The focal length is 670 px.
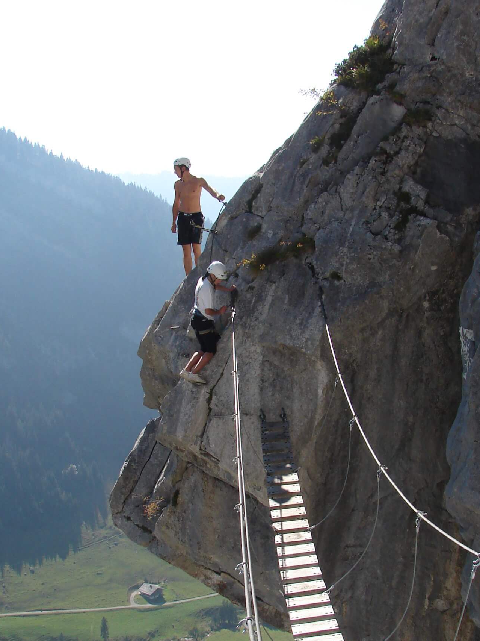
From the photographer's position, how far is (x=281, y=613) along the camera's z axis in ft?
58.5

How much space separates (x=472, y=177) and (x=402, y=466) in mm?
6976

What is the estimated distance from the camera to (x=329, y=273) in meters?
16.3

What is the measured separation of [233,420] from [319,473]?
2554 mm

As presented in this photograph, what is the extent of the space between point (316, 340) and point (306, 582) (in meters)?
5.65

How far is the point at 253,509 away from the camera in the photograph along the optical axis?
16.9m

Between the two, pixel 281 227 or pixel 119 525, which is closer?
pixel 281 227

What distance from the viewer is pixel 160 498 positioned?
19.2m

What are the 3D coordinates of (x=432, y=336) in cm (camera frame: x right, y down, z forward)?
(450, 38, 1562)

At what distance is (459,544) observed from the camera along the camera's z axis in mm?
8975

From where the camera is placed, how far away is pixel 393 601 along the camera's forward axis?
1517 cm

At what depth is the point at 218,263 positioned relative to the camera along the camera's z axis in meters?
16.9

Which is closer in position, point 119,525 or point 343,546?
point 343,546

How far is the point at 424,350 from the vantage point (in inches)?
616

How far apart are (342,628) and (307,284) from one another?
8.45 metres

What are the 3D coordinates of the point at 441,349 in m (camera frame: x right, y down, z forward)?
(4.69, 0.68, 15.52)

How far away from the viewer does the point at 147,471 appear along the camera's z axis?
2015cm

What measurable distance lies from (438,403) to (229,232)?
299 inches

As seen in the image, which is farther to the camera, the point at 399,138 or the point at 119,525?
the point at 119,525

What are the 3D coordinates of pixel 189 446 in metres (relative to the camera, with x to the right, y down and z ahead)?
(-1.34, 3.32, 17.49)

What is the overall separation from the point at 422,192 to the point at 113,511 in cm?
1329
